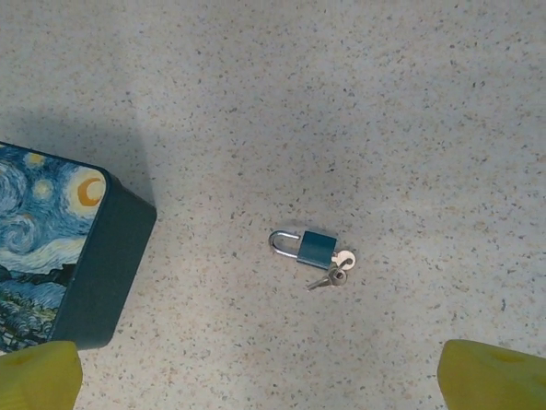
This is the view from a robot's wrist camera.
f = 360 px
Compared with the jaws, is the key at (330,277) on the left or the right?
Right
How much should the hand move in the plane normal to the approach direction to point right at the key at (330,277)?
Right by 5.5 centimeters, down by 8.1 centimeters
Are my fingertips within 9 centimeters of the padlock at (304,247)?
Nope
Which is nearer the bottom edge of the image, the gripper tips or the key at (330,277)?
The gripper tips
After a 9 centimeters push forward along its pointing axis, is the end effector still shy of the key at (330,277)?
Yep
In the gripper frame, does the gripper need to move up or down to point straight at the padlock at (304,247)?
Down
